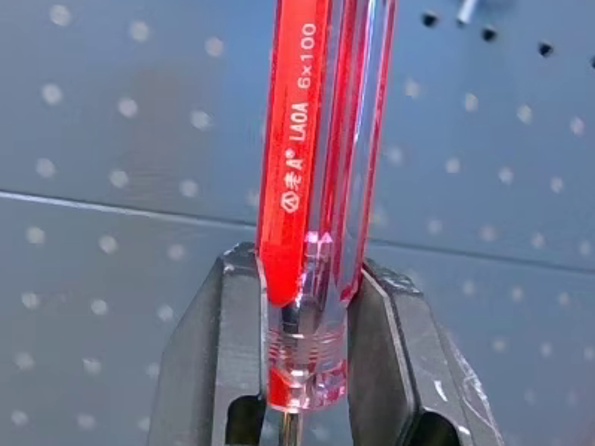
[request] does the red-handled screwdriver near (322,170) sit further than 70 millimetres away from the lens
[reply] yes
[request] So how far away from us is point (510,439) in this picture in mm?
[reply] 271
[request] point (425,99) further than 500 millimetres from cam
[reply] no
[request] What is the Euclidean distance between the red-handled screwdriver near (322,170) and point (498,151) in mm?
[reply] 141
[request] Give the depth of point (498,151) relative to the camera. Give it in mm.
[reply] 229
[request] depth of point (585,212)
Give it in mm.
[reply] 245
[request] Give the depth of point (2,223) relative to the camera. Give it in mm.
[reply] 196
